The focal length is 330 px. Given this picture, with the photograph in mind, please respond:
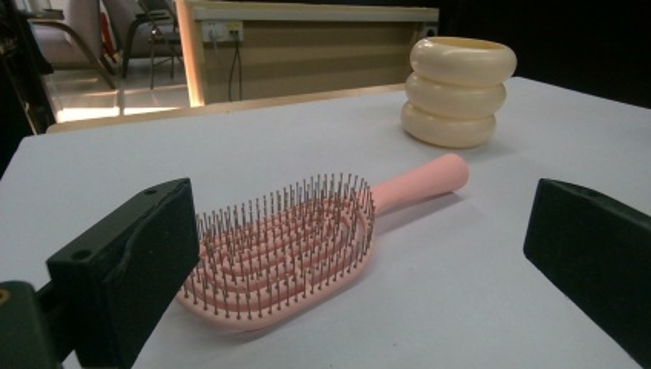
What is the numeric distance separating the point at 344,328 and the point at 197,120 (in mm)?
314

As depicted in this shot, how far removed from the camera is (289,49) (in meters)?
1.59

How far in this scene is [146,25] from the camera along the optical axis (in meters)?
2.83

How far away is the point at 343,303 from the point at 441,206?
4.99 inches

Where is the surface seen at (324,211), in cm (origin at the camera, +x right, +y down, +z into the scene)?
(0.0, 1.7, 21.7)

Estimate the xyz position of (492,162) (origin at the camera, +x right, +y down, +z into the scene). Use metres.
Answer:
(0.169, -0.023, 0.336)

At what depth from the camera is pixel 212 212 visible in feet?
0.74

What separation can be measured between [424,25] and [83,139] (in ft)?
6.03

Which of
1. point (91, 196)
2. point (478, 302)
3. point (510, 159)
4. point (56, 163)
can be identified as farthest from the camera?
point (510, 159)

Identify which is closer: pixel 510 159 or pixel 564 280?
pixel 564 280

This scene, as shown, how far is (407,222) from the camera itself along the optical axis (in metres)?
0.24

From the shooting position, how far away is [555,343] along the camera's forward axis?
0.16 meters

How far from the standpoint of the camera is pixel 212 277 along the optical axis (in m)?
0.17

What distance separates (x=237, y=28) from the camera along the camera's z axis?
56.71 inches

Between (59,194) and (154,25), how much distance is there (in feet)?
10.26

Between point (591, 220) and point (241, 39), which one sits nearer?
point (591, 220)

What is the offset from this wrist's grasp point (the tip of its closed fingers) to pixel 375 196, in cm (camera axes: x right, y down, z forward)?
(2.4, 0.6, 11.7)

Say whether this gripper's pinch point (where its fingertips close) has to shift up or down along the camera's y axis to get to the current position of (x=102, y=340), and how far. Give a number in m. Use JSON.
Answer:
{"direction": "down", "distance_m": 0.024}

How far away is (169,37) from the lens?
9.363 feet

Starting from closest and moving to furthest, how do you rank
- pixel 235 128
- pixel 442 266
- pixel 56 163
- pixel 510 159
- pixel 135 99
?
pixel 442 266, pixel 56 163, pixel 510 159, pixel 235 128, pixel 135 99

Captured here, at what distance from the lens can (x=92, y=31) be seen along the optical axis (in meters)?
2.61

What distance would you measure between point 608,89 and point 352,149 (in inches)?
44.36

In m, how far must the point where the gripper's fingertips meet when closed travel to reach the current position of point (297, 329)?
0.09

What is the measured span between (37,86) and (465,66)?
144.2cm

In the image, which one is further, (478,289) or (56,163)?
(56,163)

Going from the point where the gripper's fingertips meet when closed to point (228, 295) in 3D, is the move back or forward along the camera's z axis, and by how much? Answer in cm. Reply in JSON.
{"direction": "forward", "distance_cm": 4.9}

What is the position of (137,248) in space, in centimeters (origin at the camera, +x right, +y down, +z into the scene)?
(-3.6, 1.2, 6.3)
